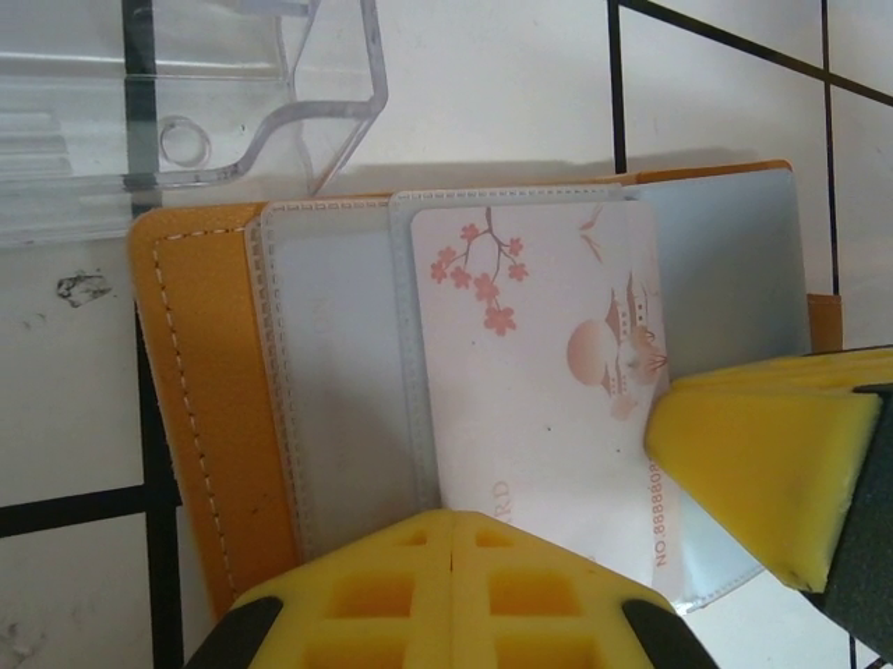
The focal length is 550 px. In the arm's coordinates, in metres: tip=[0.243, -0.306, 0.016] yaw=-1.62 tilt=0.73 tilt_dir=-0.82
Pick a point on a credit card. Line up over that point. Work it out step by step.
Credit card: at (537, 392)
Spot straight below the gripper: (425, 524)
Gap right in the image ~ 0.017 m
Gap up in the image ~ 0.025 m
Image right, in the arm's axes = (cos(yaw), sin(yaw)) = (cos(-1.62), sin(-1.62)) = (-0.049, -0.999)
Image up, in the arm's axes = (-sin(yaw), cos(yaw)) = (0.999, -0.049)
Move = gap right * image right + gap up * image up = 0.017 * (-0.049, -0.999) + 0.025 * (0.999, -0.049) = (0.024, -0.018) m
Target = tip + move = (0.243, -0.306) + (0.024, -0.018) = (0.267, -0.324) m
Distance to move = sqrt(0.024**2 + (-0.018)**2) = 0.030 m
Lined up already (within 0.02 m)? 0.030 >= 0.02, so no
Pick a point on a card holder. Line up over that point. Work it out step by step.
Card holder: at (197, 420)
Spot straight below the gripper: (425, 524)
Gap right in the image ~ -0.040 m
Gap up in the image ~ 0.022 m
Image right, in the arm's axes = (cos(yaw), sin(yaw)) = (cos(-1.62), sin(-1.62)) = (-0.049, -0.999)
Image up, in the arm's axes = (-sin(yaw), cos(yaw)) = (0.999, -0.049)
Move = gap right * image right + gap up * image up = -0.040 * (-0.049, -0.999) + 0.022 * (0.999, -0.049) = (0.024, 0.039) m
Target = tip + move = (0.243, -0.306) + (0.024, 0.039) = (0.267, -0.267) m
Distance to move = sqrt(0.024**2 + 0.039**2) = 0.046 m
Lined up already (within 0.02 m)? 0.046 >= 0.02, so no
